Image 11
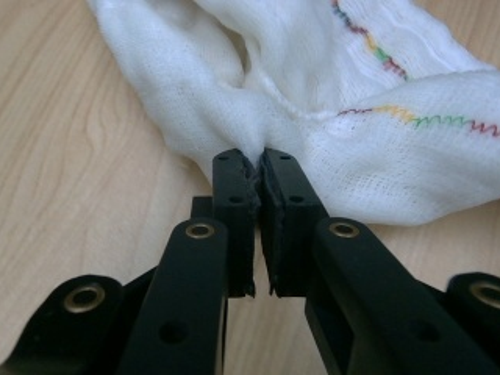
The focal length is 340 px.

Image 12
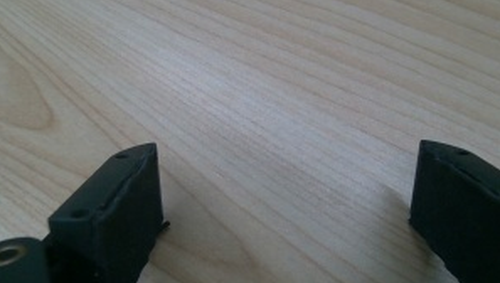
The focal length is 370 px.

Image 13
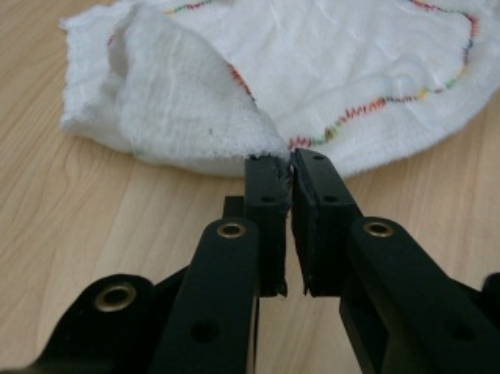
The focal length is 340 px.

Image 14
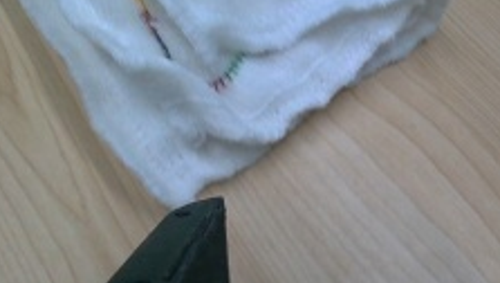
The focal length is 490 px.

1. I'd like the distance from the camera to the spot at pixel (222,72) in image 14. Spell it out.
eighteen centimetres
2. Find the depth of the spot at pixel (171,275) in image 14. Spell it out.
seven centimetres
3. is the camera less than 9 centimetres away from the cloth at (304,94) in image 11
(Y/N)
N
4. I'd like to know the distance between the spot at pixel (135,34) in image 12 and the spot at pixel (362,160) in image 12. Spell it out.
ten centimetres
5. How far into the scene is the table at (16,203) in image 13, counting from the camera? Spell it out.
eighteen centimetres
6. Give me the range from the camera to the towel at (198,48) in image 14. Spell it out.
eighteen centimetres
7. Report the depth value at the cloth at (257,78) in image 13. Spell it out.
twenty centimetres
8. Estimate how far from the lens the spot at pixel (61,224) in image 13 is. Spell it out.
seventeen centimetres
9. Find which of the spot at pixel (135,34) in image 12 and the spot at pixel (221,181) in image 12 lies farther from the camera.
the spot at pixel (135,34) in image 12
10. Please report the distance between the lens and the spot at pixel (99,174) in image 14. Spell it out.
seventeen centimetres
